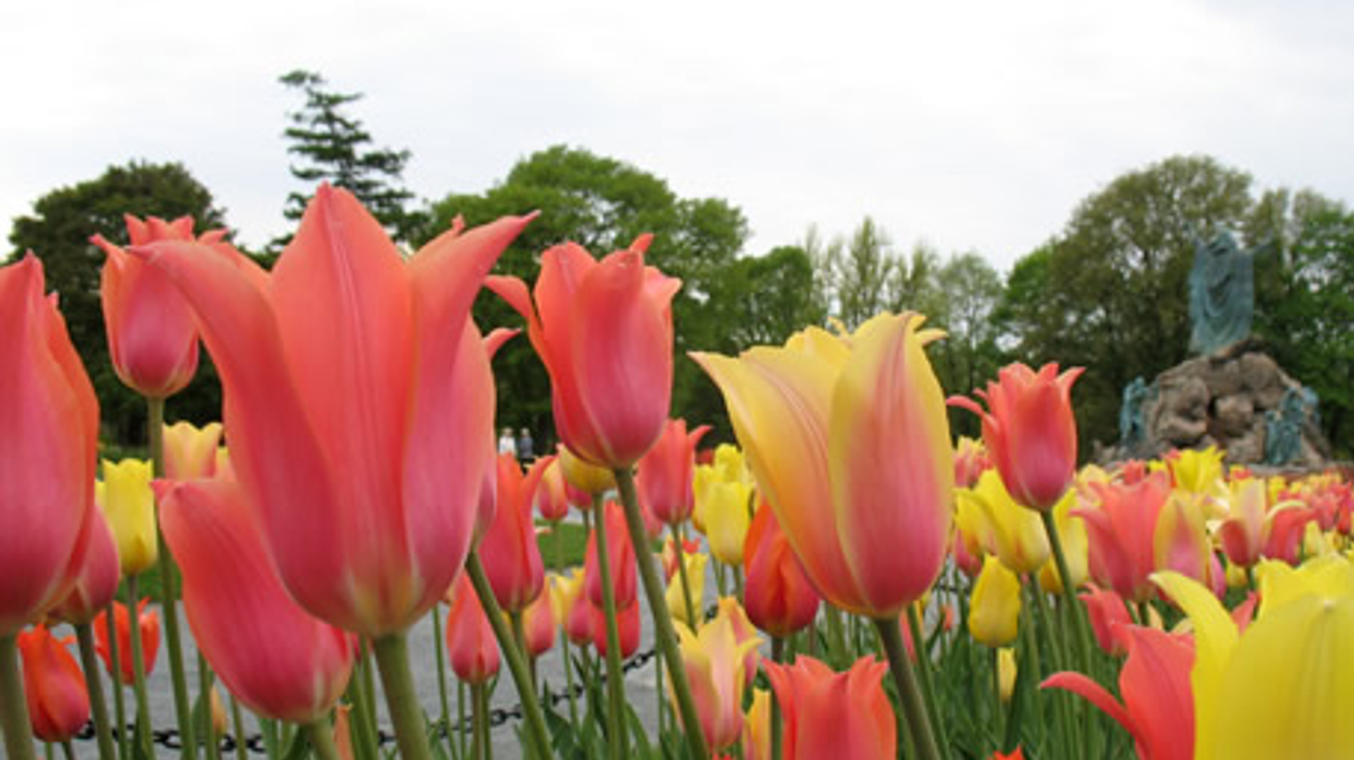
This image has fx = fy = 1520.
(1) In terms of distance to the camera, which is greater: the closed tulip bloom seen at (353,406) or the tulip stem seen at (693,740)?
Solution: The tulip stem is deeper.
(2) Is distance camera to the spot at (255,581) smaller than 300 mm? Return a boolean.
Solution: False
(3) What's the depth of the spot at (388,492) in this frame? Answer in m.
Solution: 0.294 m from the camera.
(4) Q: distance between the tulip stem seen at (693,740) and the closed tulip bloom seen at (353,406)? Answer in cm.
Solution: 18.8 cm or so.
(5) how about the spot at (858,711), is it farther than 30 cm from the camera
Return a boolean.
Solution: True
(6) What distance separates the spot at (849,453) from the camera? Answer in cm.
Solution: Its depth is about 36.0 cm.
